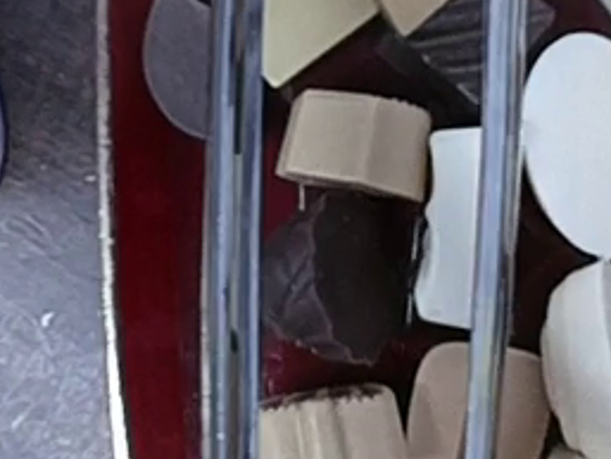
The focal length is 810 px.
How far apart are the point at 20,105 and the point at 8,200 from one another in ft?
0.07

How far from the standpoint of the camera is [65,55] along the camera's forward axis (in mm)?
162

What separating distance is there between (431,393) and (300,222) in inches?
1.55

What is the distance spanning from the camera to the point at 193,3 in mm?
143

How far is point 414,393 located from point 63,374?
2.87 inches

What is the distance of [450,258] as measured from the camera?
13.5 centimetres

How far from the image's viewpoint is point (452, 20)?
0.14 metres

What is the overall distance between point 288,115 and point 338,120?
14 mm

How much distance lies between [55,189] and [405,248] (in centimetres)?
7.3

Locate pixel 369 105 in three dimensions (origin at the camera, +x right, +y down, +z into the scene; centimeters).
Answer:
(1.1, -2.0, 13.2)

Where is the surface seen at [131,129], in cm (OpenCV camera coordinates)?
(-3.2, -1.8, 14.4)

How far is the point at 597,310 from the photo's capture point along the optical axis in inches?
5.29

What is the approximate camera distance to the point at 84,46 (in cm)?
16.1

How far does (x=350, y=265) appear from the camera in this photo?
0.444 ft

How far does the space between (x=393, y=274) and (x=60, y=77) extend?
0.08 meters

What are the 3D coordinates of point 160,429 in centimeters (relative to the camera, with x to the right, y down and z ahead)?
(-2.7, 3.8, 14.9)

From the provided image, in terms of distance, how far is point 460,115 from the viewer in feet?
0.46

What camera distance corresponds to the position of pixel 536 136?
135 mm
